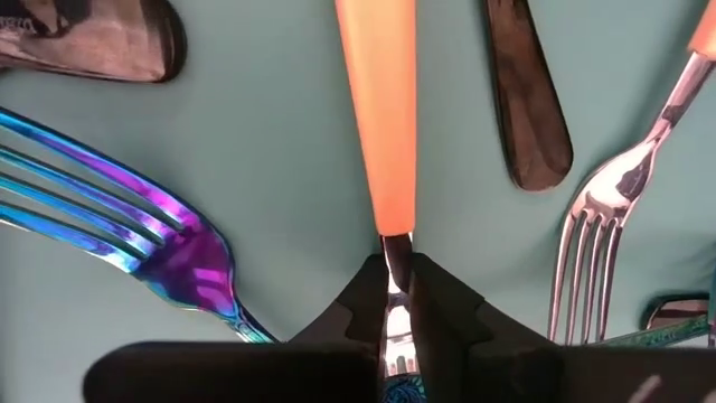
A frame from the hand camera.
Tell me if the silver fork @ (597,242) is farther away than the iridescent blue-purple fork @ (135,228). yep
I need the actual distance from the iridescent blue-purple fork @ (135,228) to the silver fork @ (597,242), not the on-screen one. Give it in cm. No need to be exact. My estimate is 13cm.
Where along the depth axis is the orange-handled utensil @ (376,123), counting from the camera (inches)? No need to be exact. Somewhere near 3in.
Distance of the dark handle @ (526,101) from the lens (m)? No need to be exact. I'd say 0.09m.
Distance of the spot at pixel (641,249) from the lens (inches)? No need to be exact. The spot at pixel (641,249) sits about 5in away.
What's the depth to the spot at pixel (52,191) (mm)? I'd say 82mm.
